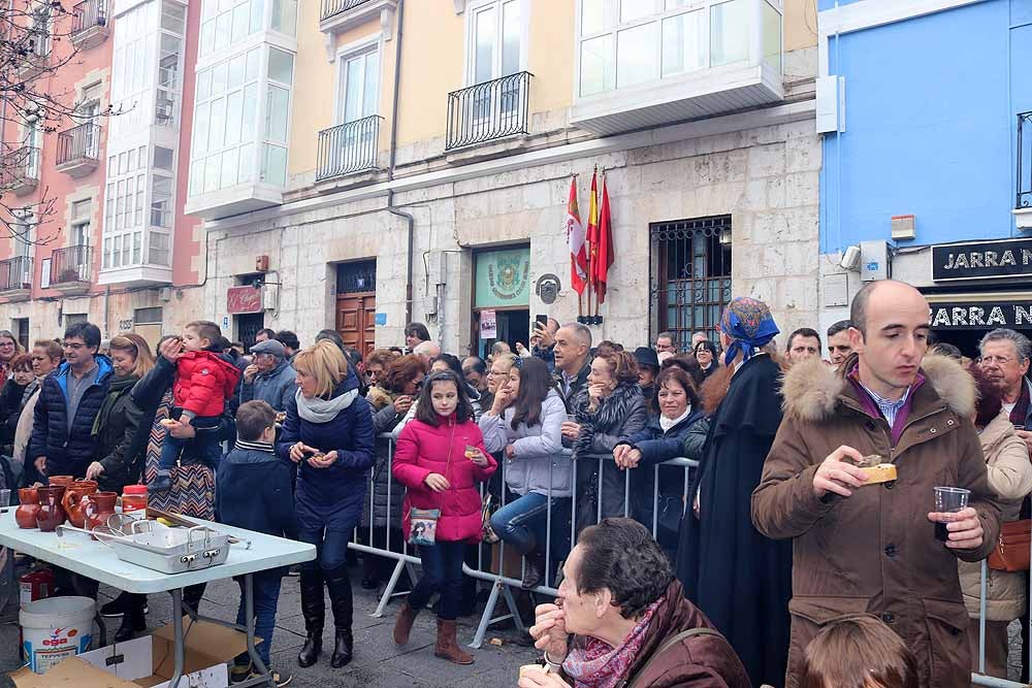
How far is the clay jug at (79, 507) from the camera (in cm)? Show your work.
Endpoints: (79, 480), (79, 527)
Actual size ≈ 26.2 cm
Size in pixels = 527 - 480 = 47 px
Focal length ≈ 800 px
Distance = focal length * actual size / size in pixels = 800 * 26.2 / 47 = 446.0 cm
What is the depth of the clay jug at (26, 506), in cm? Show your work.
Endpoints: (30, 488), (25, 529)
Actual size ≈ 22.6 cm
Size in pixels = sqrt((30 - 25)^2 + (529 - 488)^2) = 41 px
Distance = focal length * actual size / size in pixels = 800 * 22.6 / 41 = 441.0 cm
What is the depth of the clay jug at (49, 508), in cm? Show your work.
Endpoints: (51, 485), (50, 531)
Actual size ≈ 25.5 cm
Size in pixels = sqrt((51 - 50)^2 + (531 - 485)^2) = 46 px
Distance = focal length * actual size / size in pixels = 800 * 25.5 / 46 = 443.5 cm
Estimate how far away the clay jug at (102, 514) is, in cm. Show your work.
Endpoints: (99, 491), (99, 531)
Actual size ≈ 21.9 cm
Size in pixels = 531 - 491 = 40 px
Distance = focal length * actual size / size in pixels = 800 * 21.9 / 40 = 438.0 cm
